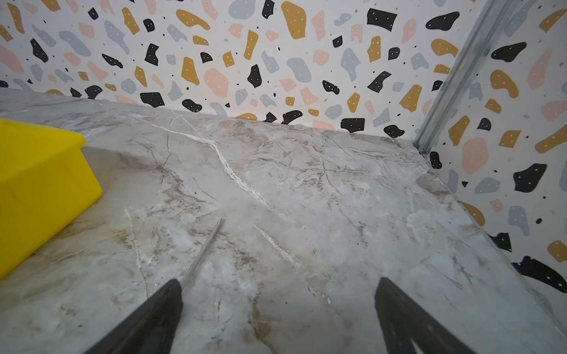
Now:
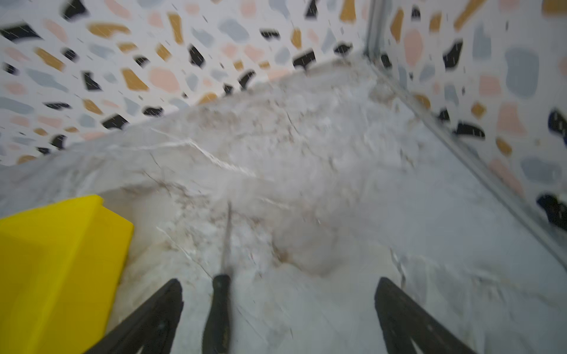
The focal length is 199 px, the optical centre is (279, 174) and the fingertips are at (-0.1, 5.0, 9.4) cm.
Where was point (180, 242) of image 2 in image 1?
[140, 240]
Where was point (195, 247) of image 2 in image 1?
[153, 254]
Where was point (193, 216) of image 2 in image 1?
[173, 217]
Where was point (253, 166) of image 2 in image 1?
[267, 194]
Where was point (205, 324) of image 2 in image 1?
out of view
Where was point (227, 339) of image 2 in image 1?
out of view
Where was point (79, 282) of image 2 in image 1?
out of view
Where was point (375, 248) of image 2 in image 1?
out of view
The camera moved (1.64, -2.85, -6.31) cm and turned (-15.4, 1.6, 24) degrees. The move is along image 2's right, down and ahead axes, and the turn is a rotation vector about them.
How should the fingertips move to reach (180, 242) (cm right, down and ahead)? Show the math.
In image 1: (140, 240)
Lens distortion: small, but non-square pixels can throw off triangulation
Depth ≈ 28.9 cm
Right of the camera ≈ -14.3 cm
Down from the camera ≈ 9.3 cm
Offset = (right, down, depth) − fingertips = (-14.3, 9.3, 28.9) − (-0.1, 5.0, 9.4) = (-14.2, 4.3, 19.5) cm
Would the fingertips close on that exact spot? no
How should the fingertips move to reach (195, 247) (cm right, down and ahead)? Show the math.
In image 1: (153, 254)
Lens distortion: small
With the camera's turn undone = (153, 254) rotated by (15.4, -1.6, -24) degrees = (187, 239)
Parallax in x = 187 − 195 = -8 px, too small to triangulate
Depth ≈ 28.1 cm
Right of the camera ≈ -11.8 cm
Down from the camera ≈ 9.6 cm
Offset = (right, down, depth) − fingertips = (-11.8, 9.6, 28.1) − (-0.1, 5.0, 9.4) = (-11.7, 4.6, 18.7) cm
Would the fingertips close on that exact spot? no
